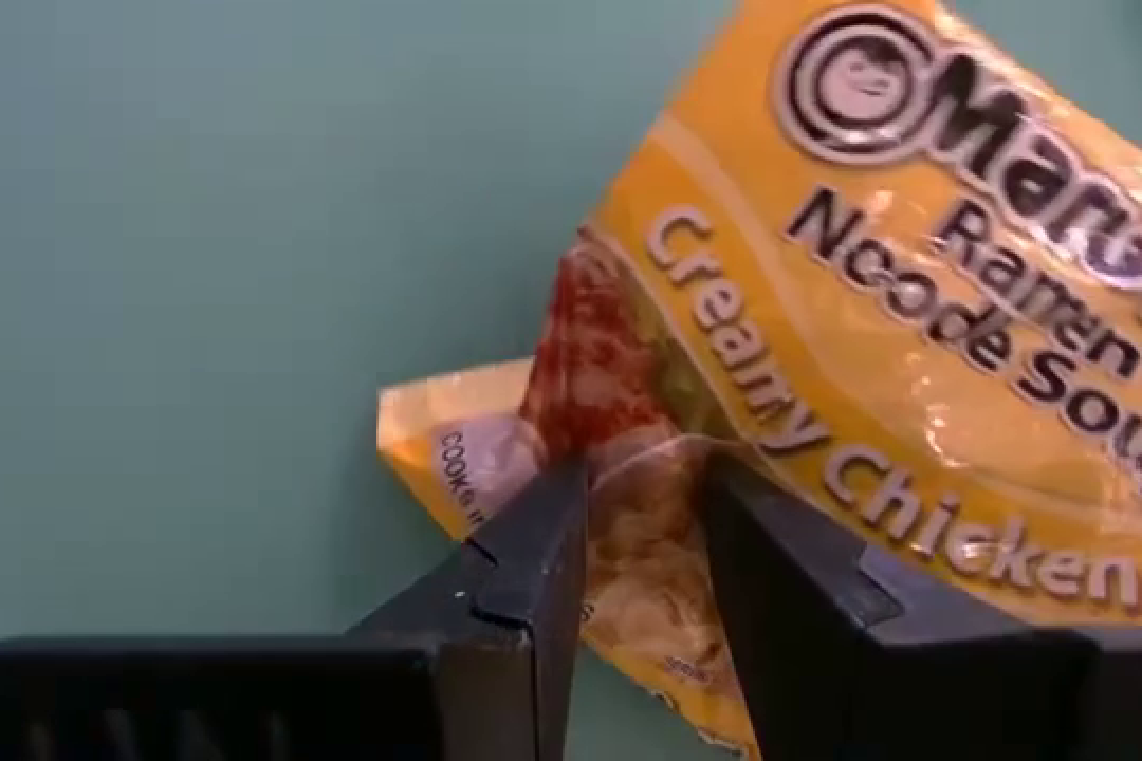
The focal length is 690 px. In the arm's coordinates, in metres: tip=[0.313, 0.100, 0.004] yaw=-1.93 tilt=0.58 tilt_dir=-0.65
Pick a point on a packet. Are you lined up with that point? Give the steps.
Packet: pixel (904, 294)
Spot straight below the gripper: (661, 498)
Gap right in the image ≈ 0.027 m
Gap up in the image ≈ 0.026 m
Image right, in the arm's axes = (cos(yaw), sin(yaw)) = (cos(-1.93), sin(-1.93)) = (-0.352, -0.936)
Image up, in the arm's axes = (-sin(yaw), cos(yaw)) = (0.936, -0.352)
Move = gap right × image right + gap up × image up = 0.027 × (-0.352, -0.936) + 0.026 × (0.936, -0.352) = (0.015, -0.034) m
New position = tip + move = (0.313, 0.100) + (0.015, -0.034) = (0.328, 0.066) m
Length of the move = √(0.015² + (-0.034)²) = 0.037 m
Lined up (within 0.02 m)? 0.037 ≥ 0.02, so no
